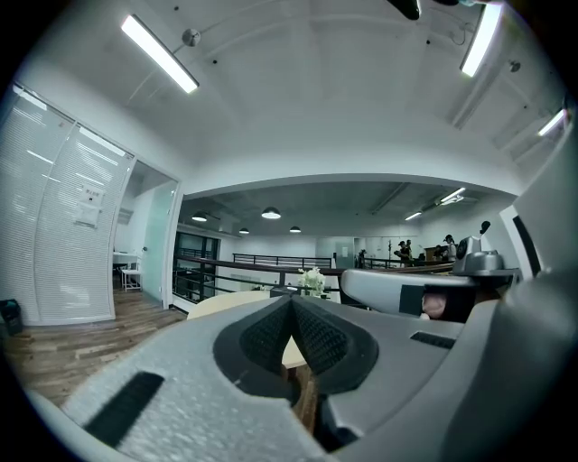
What distance separates the point at (x=408, y=173) from the camera, in m? Round it. The estimated depth of the point at (x=408, y=173) from the camera is 1.4 metres.
Report the point-to-point distance between the point at (x=368, y=254) and the point at (x=236, y=176). Give it in m. Round it. The real-world distance between the point at (x=368, y=254) and the point at (x=236, y=176) is approximately 7.3 metres.
the point at (x=171, y=183) further from lens than the point at (x=257, y=300) Yep
